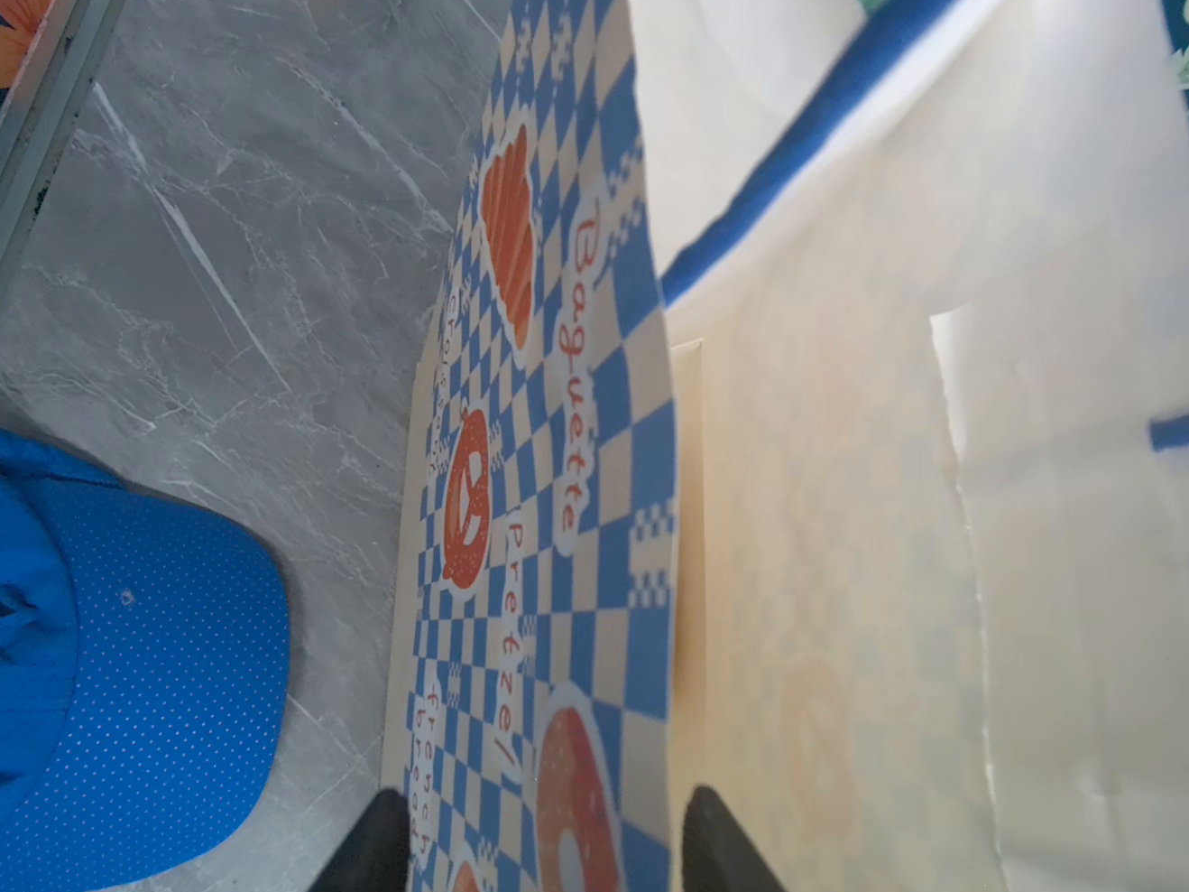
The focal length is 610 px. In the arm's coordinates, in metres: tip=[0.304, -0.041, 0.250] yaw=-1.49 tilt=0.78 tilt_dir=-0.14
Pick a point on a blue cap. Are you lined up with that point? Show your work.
Blue cap: at (52, 775)
Spot straight below the gripper: (546, 829)
Error right in the image ≈ -0.162 m
Error up in the image ≈ -0.015 m (measured in the arm's xy plane; from this camera angle, the point appears above the landing spot)
Image right, in the arm's axes = (cos(yaw), sin(yaw)) = (cos(-1.49), sin(-1.49)) = (0.081, -0.997)
Image up, in the arm's axes = (-sin(yaw), cos(yaw)) = (0.997, 0.081)
Move = error right * image right + error up * image up = -0.162 * (0.081, -0.997) + (-0.015) * (0.997, 0.081) = (-0.028, 0.160) m
New position = tip + move = (0.304, -0.041) + (-0.028, 0.160) = (0.276, 0.119) m
Length of the move = sqrt((-0.028)^2 + 0.160^2) = 0.162 m
Lined up (within 0.02 m)? 0.162 >= 0.02, so no
